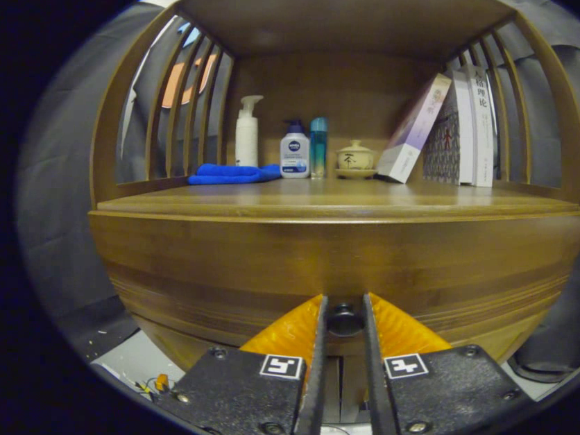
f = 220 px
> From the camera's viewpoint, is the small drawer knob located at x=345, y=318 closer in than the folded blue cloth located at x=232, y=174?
Yes.
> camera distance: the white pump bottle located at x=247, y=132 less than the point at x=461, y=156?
No.
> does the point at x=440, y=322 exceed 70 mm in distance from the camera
Yes.
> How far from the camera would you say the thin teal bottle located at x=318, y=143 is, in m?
0.435 m.
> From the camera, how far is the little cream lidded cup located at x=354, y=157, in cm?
38.1 cm.
